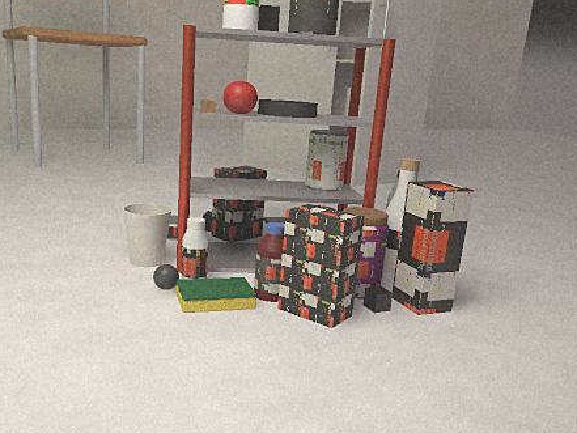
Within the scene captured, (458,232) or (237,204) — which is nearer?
(458,232)

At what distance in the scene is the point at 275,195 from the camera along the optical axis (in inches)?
38.76

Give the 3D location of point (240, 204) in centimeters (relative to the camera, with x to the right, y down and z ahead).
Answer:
(-10.5, -2.5, 116.9)

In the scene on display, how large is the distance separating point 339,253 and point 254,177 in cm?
44.7

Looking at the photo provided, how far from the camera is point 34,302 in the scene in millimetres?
793

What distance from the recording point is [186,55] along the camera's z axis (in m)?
0.882

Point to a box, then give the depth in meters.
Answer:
(237, 213), 1.170 meters

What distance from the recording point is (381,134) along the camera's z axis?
0.971 m

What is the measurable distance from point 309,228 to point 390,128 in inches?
49.89

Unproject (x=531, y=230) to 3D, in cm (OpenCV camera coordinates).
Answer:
(63.7, 4.0, 151.1)

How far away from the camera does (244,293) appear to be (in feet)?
2.751

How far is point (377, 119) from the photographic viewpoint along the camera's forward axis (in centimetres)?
96.4

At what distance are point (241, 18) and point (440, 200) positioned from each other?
43.6cm

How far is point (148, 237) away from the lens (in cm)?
96.4

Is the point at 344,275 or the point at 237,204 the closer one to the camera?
the point at 344,275

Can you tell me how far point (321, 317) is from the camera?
2.674 feet

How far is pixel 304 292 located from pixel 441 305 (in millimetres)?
236

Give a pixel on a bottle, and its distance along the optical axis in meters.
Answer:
(270, 263), 0.868 meters
